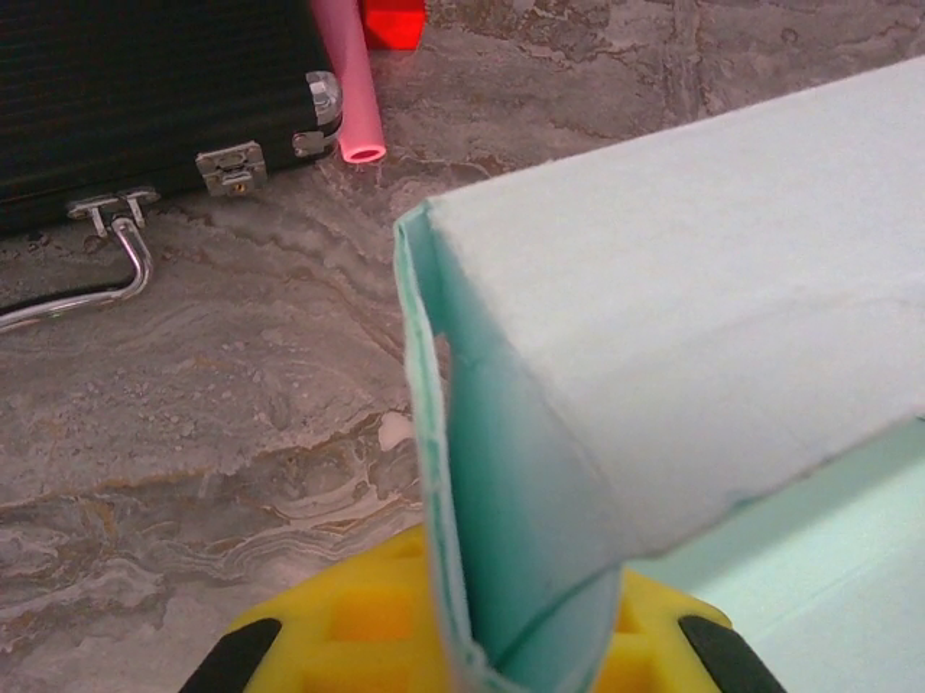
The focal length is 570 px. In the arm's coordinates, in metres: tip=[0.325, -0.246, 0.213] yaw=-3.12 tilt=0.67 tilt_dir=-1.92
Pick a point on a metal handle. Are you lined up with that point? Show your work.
Metal handle: pixel (39, 309)
Where the gripper would land if lowered straight down: (370, 484)
Error right in the picture ≈ -0.144 m
Error up in the picture ≈ 0.076 m
Picture right, in the arm's axes = (cos(yaw), sin(yaw)) = (cos(-3.12), sin(-3.12)) = (-1.000, -0.022)
Picture up, in the arm's axes = (-sin(yaw), cos(yaw)) = (0.022, -1.000)
Move = error right × picture right + error up × picture up = -0.144 × (-1.000, -0.022) + 0.076 × (0.022, -1.000) = (0.146, -0.073) m
New position = tip + move = (0.325, -0.246) + (0.146, -0.073) = (0.471, -0.319) m
Length of the move = √(0.146² + (-0.073)²) = 0.163 m
Lined up (within 0.02 m)? 0.163 ≥ 0.02, so no
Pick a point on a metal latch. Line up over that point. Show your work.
Metal latch: pixel (236, 169)
Where the gripper would land if lowered straight down: (370, 484)
Error right in the picture ≈ -0.065 m
Error up in the picture ≈ 0.137 m
Picture right, in the arm's axes = (cos(yaw), sin(yaw)) = (cos(-3.12), sin(-3.12)) = (-1.000, -0.022)
Picture up, in the arm's axes = (-sin(yaw), cos(yaw)) = (0.022, -1.000)
Move = error right × picture right + error up × picture up = -0.065 × (-1.000, -0.022) + 0.137 × (0.022, -1.000) = (0.068, -0.136) m
New position = tip + move = (0.325, -0.246) + (0.068, -0.136) = (0.393, -0.382) m
Length of the move = √(0.068² + (-0.136)²) = 0.152 m
Lined up before moving (within 0.02 m)? 0.152 ≥ 0.02, so no
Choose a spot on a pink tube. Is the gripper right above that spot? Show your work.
Pink tube: pixel (338, 20)
Where the gripper would land if lowered straight down: (370, 484)
Error right in the picture ≈ -0.025 m
Error up in the picture ≈ 0.222 m
Picture right, in the arm's axes = (cos(yaw), sin(yaw)) = (cos(-3.12), sin(-3.12)) = (-1.000, -0.022)
Picture up, in the arm's axes = (-sin(yaw), cos(yaw)) = (0.022, -1.000)
Move = error right × picture right + error up × picture up = -0.025 × (-1.000, -0.022) + 0.222 × (0.022, -1.000) = (0.030, -0.221) m
New position = tip + move = (0.325, -0.246) + (0.030, -0.221) = (0.355, -0.467) m
Length of the move = √(0.030² + (-0.221)²) = 0.223 m
Lined up (within 0.02 m)? 0.223 ≥ 0.02, so no
